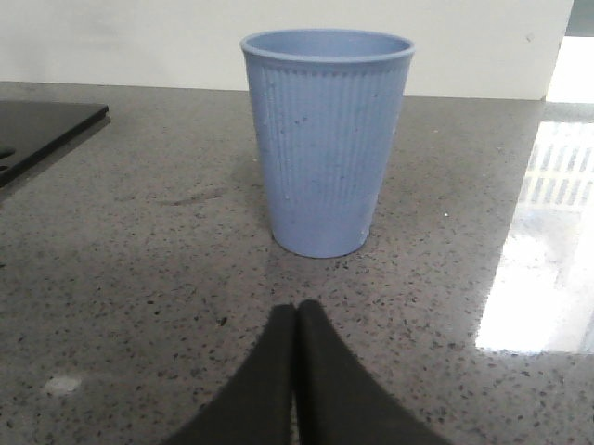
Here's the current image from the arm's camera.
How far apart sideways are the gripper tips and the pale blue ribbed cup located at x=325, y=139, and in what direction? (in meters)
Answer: right: 0.012
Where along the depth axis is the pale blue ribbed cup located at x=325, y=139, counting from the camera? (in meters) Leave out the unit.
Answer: 0.205
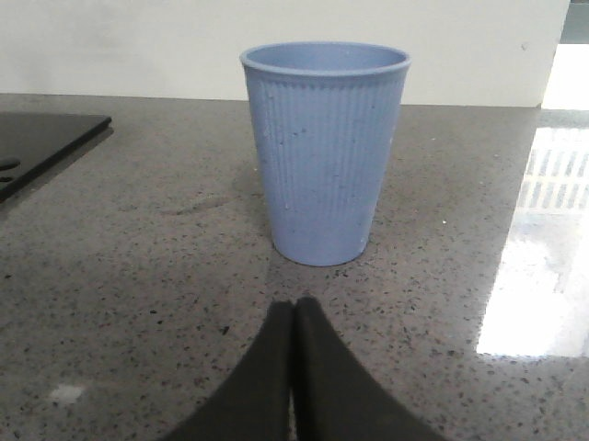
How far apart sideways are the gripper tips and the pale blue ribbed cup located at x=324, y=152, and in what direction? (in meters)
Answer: right: 0.013
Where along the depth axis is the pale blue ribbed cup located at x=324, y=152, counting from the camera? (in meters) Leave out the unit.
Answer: 0.208
